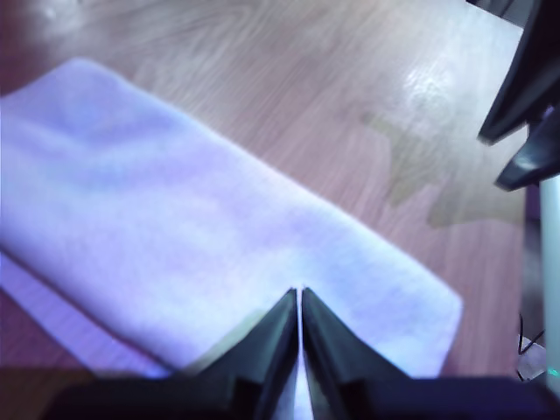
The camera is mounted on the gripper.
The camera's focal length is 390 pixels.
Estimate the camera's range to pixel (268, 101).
29.5 cm.
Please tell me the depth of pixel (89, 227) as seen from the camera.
18.3 cm.
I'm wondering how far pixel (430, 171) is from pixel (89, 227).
22.6 cm.
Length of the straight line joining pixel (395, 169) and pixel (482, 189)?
6.8 cm.
